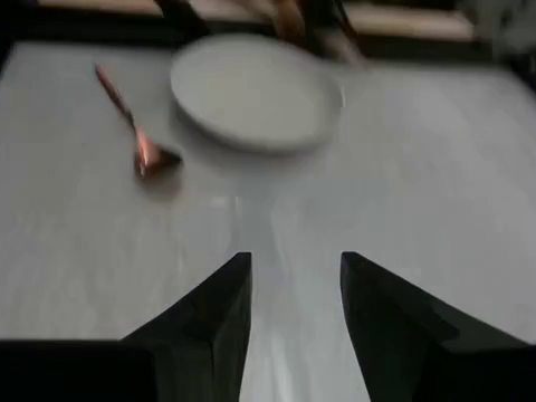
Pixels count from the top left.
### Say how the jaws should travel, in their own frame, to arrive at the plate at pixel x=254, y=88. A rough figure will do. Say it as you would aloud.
Left one inch / up one inch / forward fourteen inches.

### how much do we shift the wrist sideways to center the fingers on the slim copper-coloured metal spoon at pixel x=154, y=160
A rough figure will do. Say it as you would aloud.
Left four inches.

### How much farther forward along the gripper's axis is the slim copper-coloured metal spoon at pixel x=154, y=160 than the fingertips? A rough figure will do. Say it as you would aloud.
Eight inches.

